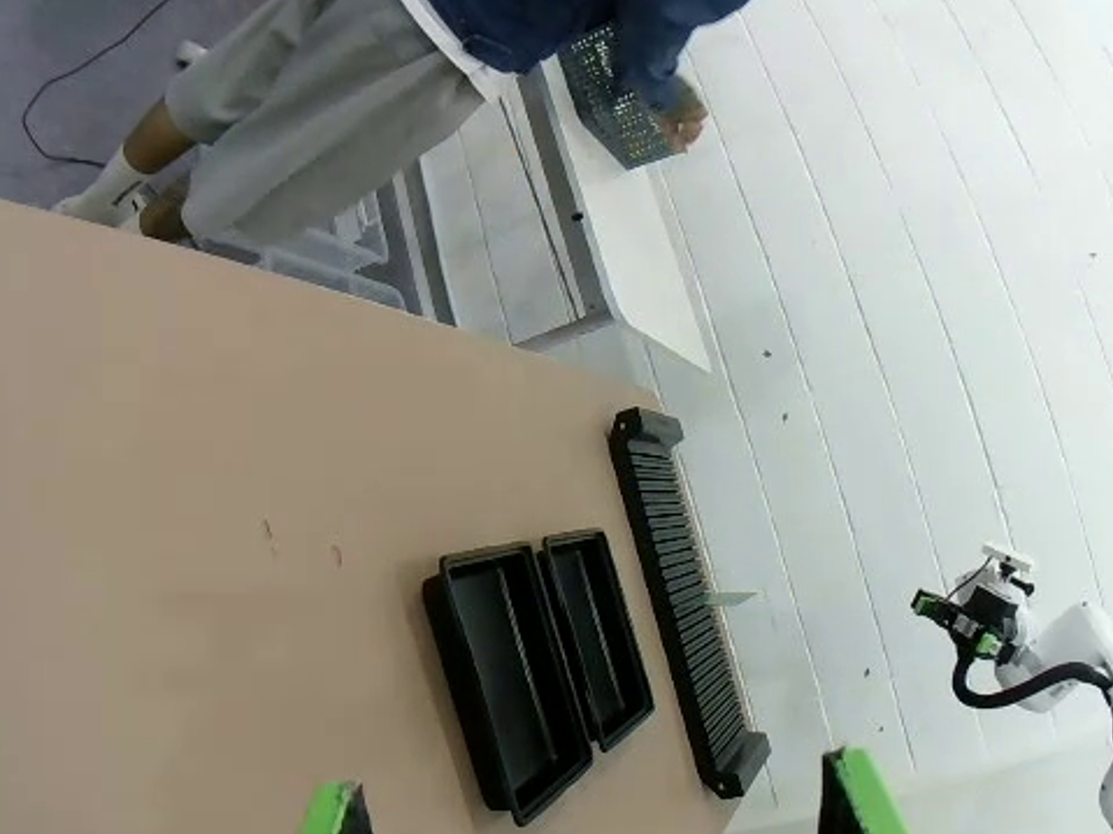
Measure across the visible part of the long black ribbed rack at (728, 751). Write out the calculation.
Real span ≈ 47.7 cm
Edge pixels: (637, 410), (742, 793)
Apparent span = √((742 - 637)² + (793 - 410)²) = 397 px
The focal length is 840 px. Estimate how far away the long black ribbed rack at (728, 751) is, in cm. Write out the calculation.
Distance = focal length × real span / apparent span = 840 × 47.7 / 397 = 100.9 cm
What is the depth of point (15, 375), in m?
0.302
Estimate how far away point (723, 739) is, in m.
1.009
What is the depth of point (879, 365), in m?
1.972
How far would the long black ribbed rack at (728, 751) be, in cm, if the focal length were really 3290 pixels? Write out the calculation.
Distance = focal length × real span / apparent span = 3290 × 47.7 / 397 = 395.3 cm
